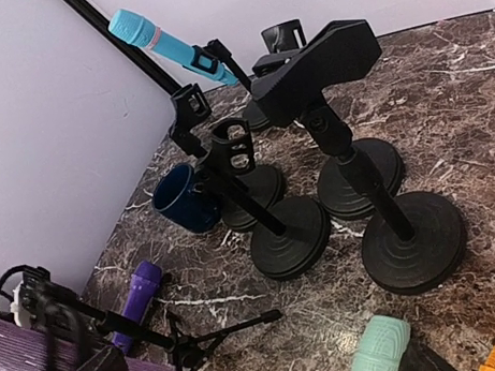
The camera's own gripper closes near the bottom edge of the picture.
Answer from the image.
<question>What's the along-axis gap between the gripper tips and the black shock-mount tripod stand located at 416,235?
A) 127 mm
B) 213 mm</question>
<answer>B</answer>
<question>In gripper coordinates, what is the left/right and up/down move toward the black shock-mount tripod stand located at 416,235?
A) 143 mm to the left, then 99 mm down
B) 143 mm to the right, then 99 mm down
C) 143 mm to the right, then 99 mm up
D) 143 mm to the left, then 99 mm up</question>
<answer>B</answer>
